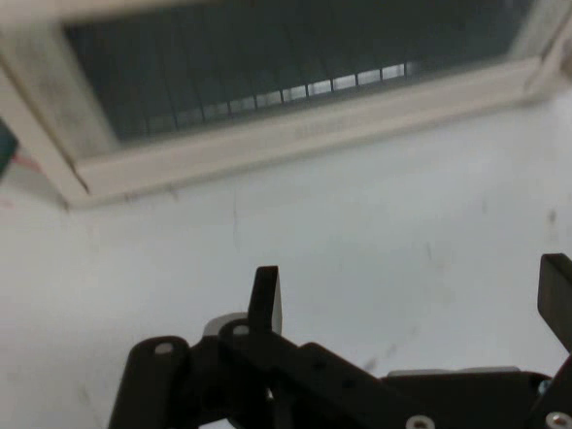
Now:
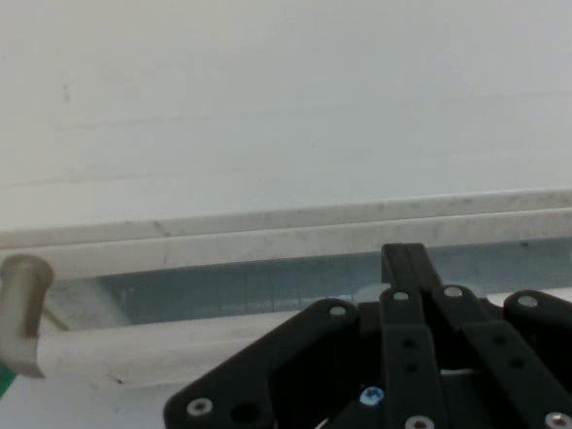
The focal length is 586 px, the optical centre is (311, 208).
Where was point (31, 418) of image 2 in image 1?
[4, 236]
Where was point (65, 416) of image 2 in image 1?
[39, 229]
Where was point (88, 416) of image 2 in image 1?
[62, 226]
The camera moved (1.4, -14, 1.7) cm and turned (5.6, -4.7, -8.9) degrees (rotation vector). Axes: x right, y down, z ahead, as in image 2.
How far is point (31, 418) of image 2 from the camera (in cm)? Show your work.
In image 1: (4, 236)
Lens distortion: small
With the camera's turn undone = (4, 236) rotated by (-5.6, 4.7, 8.9) degrees = (56, 249)
Shift in y = 249 - 418 = -169 px
Pixels from centre = 249 - 208 = 41 px
Depth = (focal length * move down - pixels from centre * move ahead) / shift = (586 * (-14) - 41 * 1.7) / (-169) = (-8204 - 69.7) / (-169) = -8273.7 / (-169) = 49.0 cm
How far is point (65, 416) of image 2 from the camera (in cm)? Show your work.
In image 1: (39, 229)
Lens distortion: small
With the camera's turn undone = (39, 229) rotated by (-5.6, 4.7, 8.9) degrees = (90, 247)
Shift in y = 247 - 416 = -169 px
Pixels from centre = 247 - 208 = 39 px
Depth = (focal length * move down - pixels from centre * move ahead) / shift = (586 * (-14) - 39 * 1.7) / (-169) = (-8204 - 66.3) / (-169) = -8270.3 / (-169) = 48.9 cm
